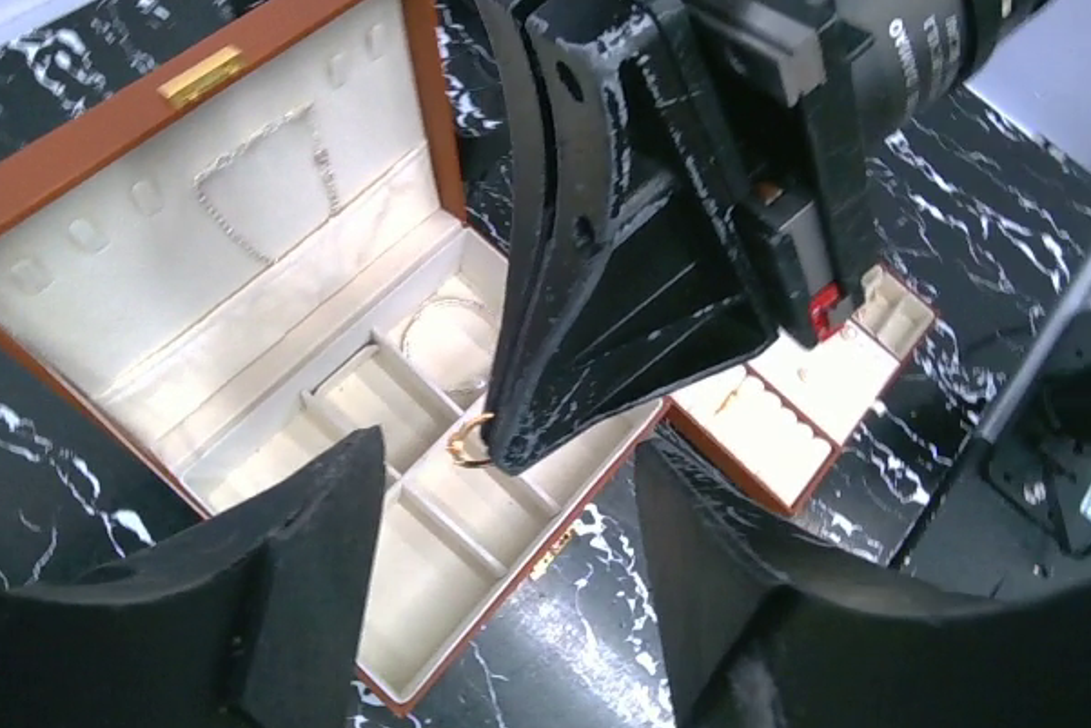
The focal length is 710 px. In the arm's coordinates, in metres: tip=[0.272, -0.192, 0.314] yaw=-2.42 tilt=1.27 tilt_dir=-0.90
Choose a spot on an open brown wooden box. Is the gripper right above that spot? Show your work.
Open brown wooden box: at (412, 698)
Going straight down, the gripper lands at: (432, 584)
Error right in the picture: about -0.009 m
Error up in the picture: about -0.059 m
Picture right, in the arm's axes = (cos(yaw), sin(yaw)) = (cos(-2.42), sin(-2.42)) = (-0.751, -0.661)
Picture up, in the arm's axes = (-sin(yaw), cos(yaw)) = (0.661, -0.751)
Move = error right * picture right + error up * picture up = -0.009 * (-0.751, -0.661) + (-0.059) * (0.661, -0.751) = (-0.032, 0.050) m
Goal = tip + move = (0.272, -0.192) + (-0.032, 0.050) = (0.240, -0.142) m
Length of the move = sqrt((-0.032)^2 + 0.050^2) = 0.059 m
Lined up (within 0.02 m)? 0.059 >= 0.02, so no
